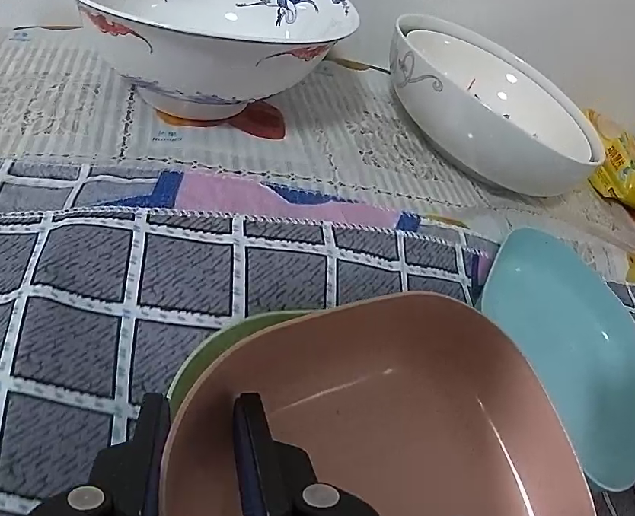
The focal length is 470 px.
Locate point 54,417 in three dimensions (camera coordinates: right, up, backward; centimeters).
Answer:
(-8.2, -5.1, -12.6)

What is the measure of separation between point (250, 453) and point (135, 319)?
92 mm

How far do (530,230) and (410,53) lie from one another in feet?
0.452

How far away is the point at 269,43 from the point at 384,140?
5.74 inches

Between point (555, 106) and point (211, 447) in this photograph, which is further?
point (555, 106)

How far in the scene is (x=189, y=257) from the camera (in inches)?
7.46

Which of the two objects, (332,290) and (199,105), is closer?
(332,290)

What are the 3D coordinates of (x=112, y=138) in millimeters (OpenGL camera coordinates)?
(-113, 69, -241)

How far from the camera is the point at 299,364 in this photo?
14.3 cm

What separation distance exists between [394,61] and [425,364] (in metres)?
0.241

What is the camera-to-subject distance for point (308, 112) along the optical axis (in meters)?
0.322

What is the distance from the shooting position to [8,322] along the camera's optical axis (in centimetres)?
13.9

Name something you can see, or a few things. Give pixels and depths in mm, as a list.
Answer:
- crane-patterned bowl (207,18): 315 mm
- pink plate (404,444): 148 mm

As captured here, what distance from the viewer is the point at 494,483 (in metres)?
0.150

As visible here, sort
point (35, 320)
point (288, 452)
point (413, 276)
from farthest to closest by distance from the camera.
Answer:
point (413, 276), point (35, 320), point (288, 452)

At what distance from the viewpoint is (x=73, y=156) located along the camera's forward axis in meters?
0.220

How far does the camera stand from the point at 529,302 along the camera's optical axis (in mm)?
261

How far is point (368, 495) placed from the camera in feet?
0.441
